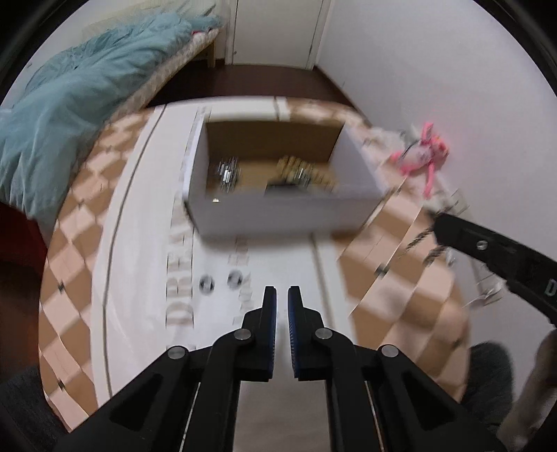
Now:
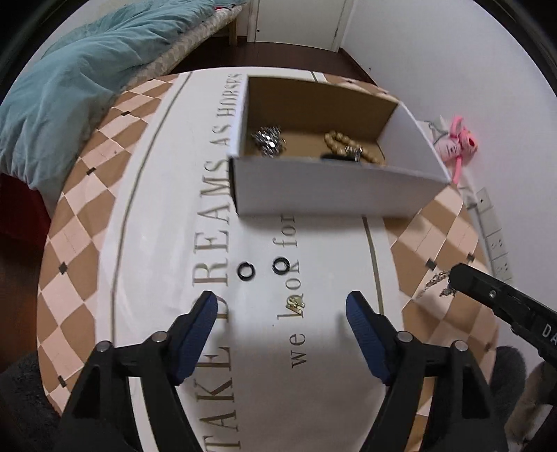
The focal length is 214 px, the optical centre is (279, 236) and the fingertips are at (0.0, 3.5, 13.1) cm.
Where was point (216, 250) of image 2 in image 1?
[184, 268]
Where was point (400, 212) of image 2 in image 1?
[345, 228]
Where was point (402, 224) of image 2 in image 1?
[349, 237]
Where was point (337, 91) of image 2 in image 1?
[285, 126]
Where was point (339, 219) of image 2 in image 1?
[288, 236]
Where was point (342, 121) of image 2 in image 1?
[294, 147]
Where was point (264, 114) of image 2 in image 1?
[223, 148]
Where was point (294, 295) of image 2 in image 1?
[246, 303]
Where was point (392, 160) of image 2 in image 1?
[341, 178]
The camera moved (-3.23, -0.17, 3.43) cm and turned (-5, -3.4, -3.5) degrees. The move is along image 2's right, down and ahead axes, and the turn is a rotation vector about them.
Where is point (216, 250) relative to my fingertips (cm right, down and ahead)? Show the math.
Same point in image 1: (184, 268)
Lens distortion: too large to triangulate
Depth ≈ 16.2 cm
Right of the camera = (x − centre x) × depth / focal length = (216 − 279) × 16.2 / 214 = -4.8 cm
Down from the camera = (y − centre y) × depth / focal length = (250 − 236) × 16.2 / 214 = 1.1 cm
Offset = (right, down, depth) − fingertips = (-4.8, 1.1, 16.2) − (0.0, 3.5, 13.1) = (-4.8, -2.4, 3.1) cm
Would the fingertips close on that exact spot? no
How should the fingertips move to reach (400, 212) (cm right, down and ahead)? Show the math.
Same point in image 1: (345, 228)
Lens distortion: too large to triangulate
Depth ≈ 18.8 cm
Right of the camera ≈ 12.0 cm
Down from the camera ≈ -2.4 cm
Offset = (right, down, depth) − fingertips = (12.0, -2.4, 18.8) − (0.0, 3.5, 13.1) = (12.0, -5.9, 5.7) cm
Would the fingertips close on that exact spot? no
